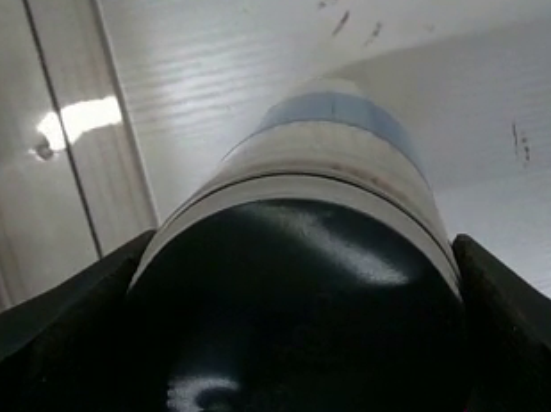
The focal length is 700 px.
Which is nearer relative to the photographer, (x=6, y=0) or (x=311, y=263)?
(x=311, y=263)

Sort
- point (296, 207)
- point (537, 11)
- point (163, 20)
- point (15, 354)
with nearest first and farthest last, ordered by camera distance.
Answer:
point (15, 354) < point (296, 207) < point (537, 11) < point (163, 20)

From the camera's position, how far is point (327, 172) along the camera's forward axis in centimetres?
12.1

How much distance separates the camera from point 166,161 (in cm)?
30.5

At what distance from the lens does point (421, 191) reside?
0.144 m

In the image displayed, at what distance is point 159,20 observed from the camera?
0.290m

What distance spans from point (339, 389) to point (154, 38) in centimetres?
21.4

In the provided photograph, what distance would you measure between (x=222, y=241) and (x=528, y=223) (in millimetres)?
214

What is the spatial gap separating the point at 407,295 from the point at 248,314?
0.98 inches

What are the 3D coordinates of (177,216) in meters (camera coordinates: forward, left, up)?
(0.119, 0.016, -0.002)

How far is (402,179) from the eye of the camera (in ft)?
0.456

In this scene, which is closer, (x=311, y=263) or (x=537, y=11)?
(x=311, y=263)

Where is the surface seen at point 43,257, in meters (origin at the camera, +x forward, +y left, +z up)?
(0.324, 0.103, -0.023)

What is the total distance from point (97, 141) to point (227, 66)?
0.216 ft

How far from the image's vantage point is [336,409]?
113mm

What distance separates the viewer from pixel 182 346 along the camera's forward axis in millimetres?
114

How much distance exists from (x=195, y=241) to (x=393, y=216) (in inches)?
1.23

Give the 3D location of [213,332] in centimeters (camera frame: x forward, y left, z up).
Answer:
(11.3, 1.0, -2.0)

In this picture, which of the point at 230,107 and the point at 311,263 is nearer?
the point at 311,263

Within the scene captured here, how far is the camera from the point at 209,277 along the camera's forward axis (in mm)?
111

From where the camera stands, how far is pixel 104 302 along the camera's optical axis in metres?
0.115

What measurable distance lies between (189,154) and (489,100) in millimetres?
128

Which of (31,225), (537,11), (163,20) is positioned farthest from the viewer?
(31,225)
